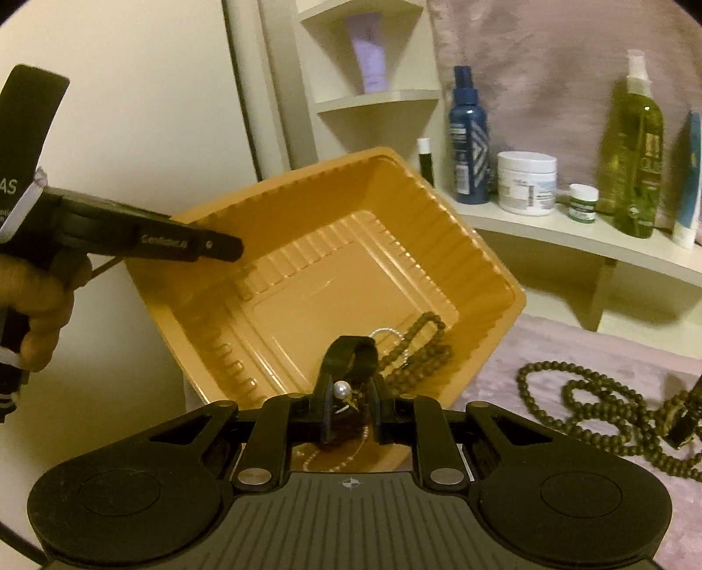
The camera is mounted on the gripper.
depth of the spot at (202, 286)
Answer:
I'd estimate 0.240 meters.
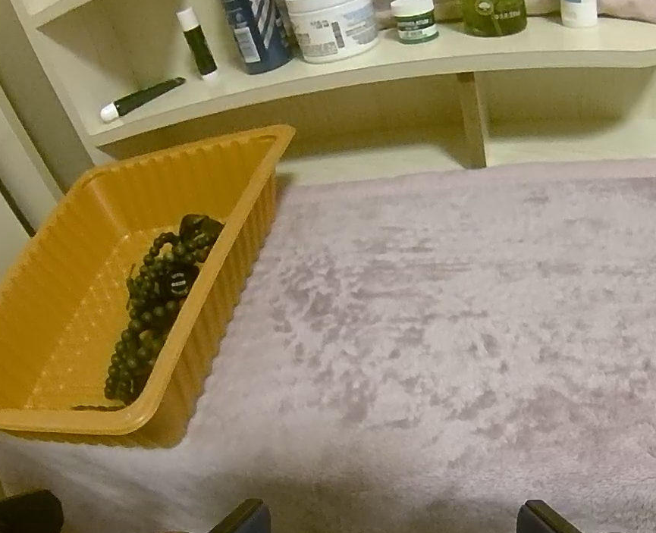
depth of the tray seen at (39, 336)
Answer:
I'd estimate 0.408 meters.
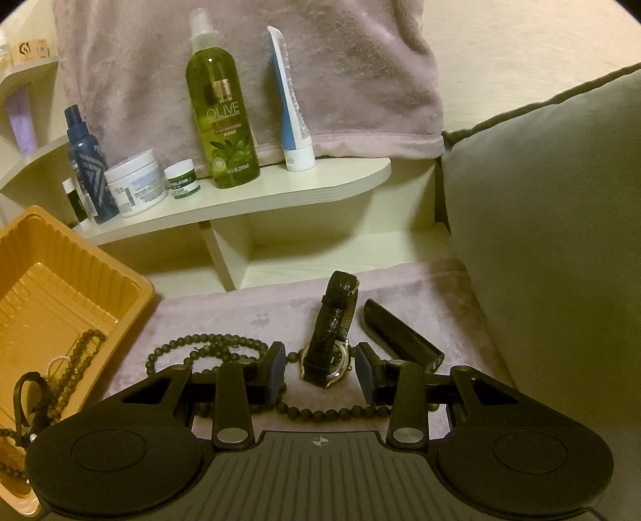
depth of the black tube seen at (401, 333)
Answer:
I'd estimate 0.204 meters.
